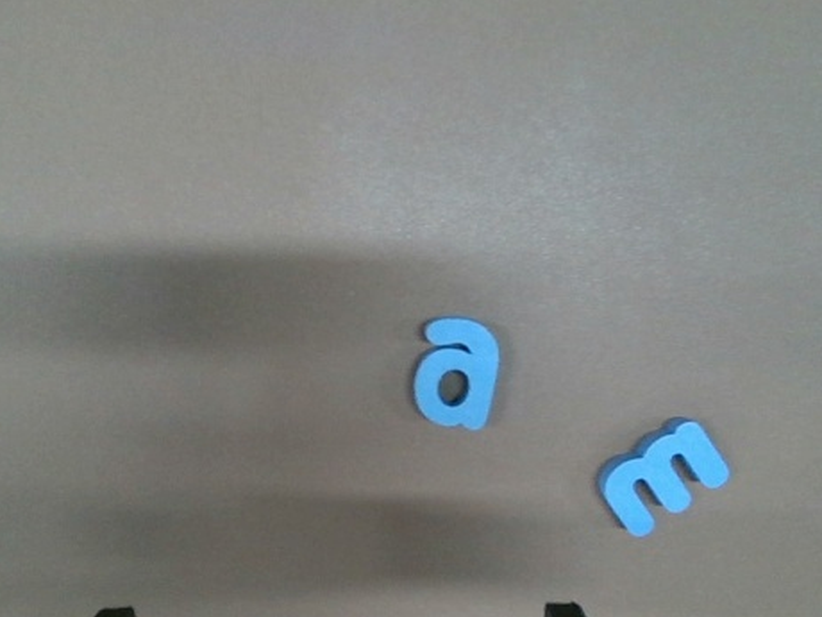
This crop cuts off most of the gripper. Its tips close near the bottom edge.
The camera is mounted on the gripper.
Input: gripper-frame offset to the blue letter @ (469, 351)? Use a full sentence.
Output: From the current fingertip position, the blue letter @ (469, 351) is reached by moving 36 millimetres right, 58 millimetres up and 54 millimetres forward.
